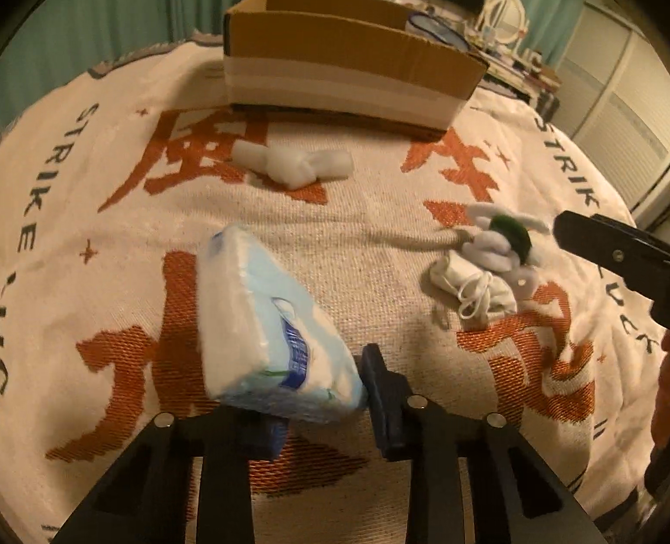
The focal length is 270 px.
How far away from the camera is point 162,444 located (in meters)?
0.05

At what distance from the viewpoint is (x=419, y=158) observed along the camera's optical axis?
221 millimetres

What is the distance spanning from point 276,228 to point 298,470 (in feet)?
0.43

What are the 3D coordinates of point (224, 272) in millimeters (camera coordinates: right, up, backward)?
(-28, 0, -63)

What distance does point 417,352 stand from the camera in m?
0.13

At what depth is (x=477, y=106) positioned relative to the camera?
0.32m

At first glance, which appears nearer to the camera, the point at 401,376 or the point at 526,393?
the point at 401,376

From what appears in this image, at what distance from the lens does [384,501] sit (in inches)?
3.40

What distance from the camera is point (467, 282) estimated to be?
0.14 metres

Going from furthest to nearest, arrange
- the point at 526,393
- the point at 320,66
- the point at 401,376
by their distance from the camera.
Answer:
the point at 320,66
the point at 526,393
the point at 401,376

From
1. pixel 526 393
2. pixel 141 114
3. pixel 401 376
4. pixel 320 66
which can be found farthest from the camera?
pixel 141 114

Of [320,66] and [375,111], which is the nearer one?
[320,66]

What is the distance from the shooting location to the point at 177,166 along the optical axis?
172 mm

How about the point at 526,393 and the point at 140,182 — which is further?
the point at 140,182

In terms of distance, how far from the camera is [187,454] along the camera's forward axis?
5.9 centimetres

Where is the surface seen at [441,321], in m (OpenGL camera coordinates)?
(0.062, -0.028, -0.144)

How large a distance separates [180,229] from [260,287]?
121 millimetres

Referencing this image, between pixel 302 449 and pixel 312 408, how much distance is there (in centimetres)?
4.7

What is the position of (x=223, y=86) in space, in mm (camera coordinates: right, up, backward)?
(-123, 211, -228)

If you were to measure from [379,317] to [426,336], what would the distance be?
2.9 centimetres

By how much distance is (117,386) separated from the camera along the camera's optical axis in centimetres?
9.9

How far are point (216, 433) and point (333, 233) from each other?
4.98 inches

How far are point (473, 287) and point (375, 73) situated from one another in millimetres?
174
